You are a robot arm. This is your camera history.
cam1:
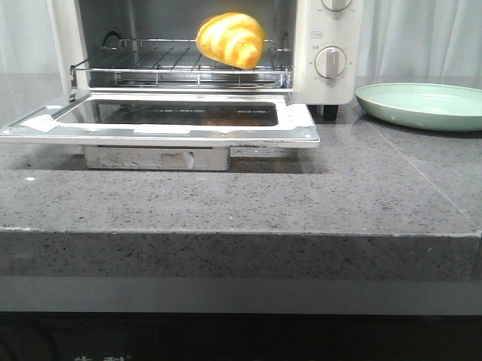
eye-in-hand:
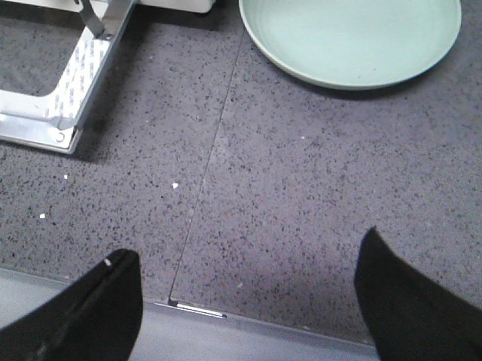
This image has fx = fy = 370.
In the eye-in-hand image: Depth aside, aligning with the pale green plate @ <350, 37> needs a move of 0.100 metres right and 0.066 metres up.
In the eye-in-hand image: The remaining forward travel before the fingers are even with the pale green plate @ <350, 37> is 0.274 metres.
